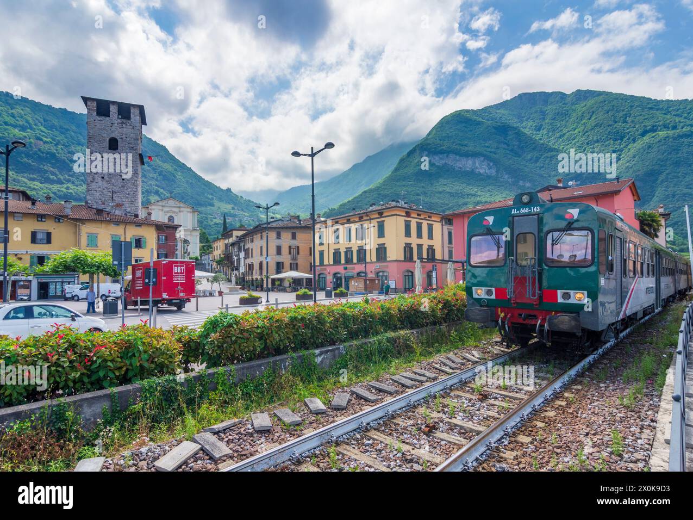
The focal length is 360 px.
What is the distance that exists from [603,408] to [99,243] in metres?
53.9

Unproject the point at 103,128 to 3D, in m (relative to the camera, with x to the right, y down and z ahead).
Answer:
(-39.30, -21.22, 57.87)

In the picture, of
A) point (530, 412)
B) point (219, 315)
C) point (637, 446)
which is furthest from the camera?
point (219, 315)

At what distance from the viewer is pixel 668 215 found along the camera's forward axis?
5093cm

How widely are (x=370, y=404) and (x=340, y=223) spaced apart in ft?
163

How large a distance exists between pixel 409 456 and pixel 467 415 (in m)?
1.55

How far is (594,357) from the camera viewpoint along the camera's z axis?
27.6 feet

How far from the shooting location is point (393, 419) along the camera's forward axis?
16.3 ft

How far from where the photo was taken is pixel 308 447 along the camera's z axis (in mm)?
4051

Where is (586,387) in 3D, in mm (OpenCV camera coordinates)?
(4335, 2297, 6524)

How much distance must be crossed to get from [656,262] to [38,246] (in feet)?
185

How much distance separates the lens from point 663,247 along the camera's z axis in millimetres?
15230

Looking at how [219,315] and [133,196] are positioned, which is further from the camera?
[133,196]

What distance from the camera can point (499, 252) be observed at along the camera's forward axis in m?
8.85

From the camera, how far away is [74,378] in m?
4.37

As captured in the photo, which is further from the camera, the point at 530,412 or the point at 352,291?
the point at 352,291

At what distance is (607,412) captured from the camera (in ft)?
17.4

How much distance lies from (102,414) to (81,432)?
280 mm

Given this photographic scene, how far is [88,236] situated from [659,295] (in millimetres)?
54606

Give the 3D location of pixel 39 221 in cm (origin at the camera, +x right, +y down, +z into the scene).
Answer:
(-3672, -464, 4273)

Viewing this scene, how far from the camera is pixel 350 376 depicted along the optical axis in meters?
6.86
